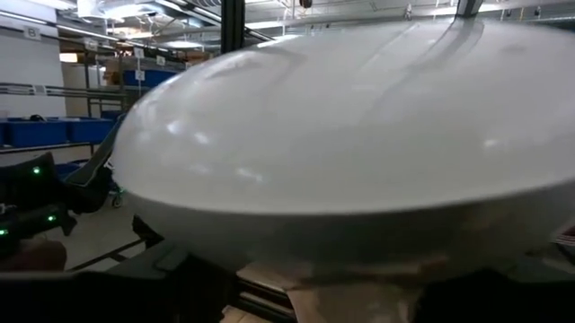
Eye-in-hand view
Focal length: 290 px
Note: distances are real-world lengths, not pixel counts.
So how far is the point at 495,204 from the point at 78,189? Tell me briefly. ~58.2 cm
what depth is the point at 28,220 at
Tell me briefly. Roughly 41.5 cm.
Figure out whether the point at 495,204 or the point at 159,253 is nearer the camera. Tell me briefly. The point at 495,204 sits closer.
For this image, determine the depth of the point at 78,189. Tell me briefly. The camera is 48.0 cm from the point at 78,189.
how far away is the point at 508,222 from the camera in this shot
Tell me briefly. Roughly 4.7 cm.
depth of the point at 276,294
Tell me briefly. Estimated at 65.0 cm.
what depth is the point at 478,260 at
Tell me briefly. 5.3 cm from the camera.
